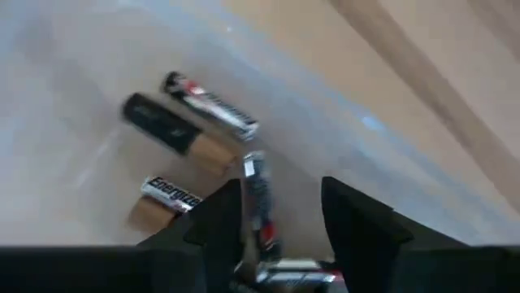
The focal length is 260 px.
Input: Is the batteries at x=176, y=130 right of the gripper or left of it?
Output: left
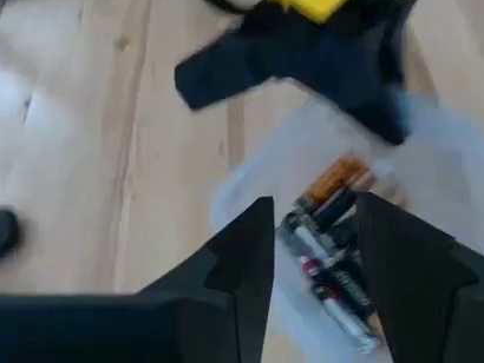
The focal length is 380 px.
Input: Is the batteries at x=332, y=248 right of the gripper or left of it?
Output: right
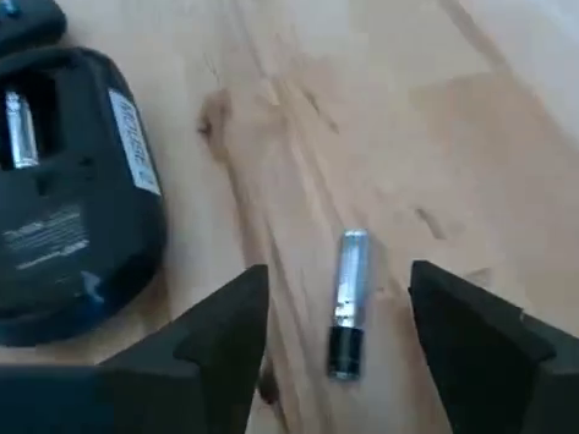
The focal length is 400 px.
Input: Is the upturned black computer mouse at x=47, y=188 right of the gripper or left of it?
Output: left
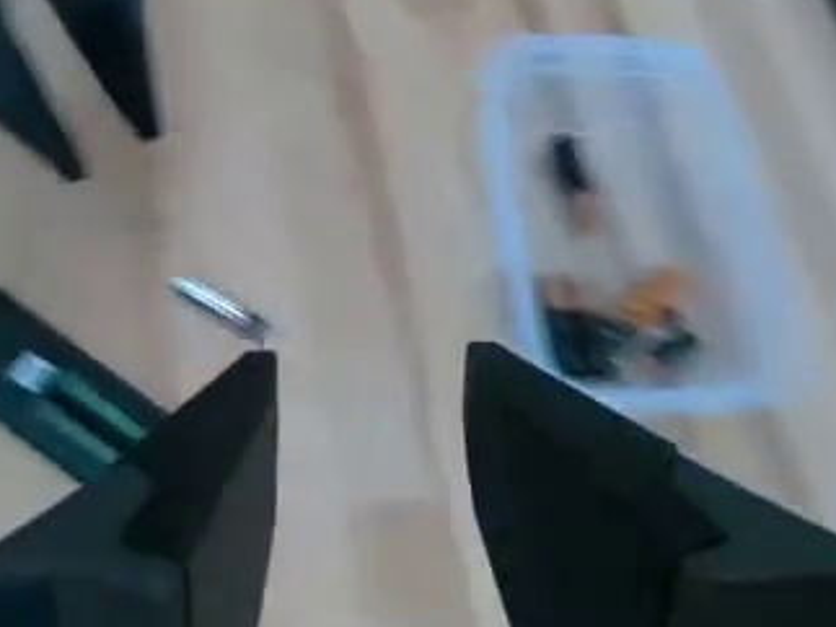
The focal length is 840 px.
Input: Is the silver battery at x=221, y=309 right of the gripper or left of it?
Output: left
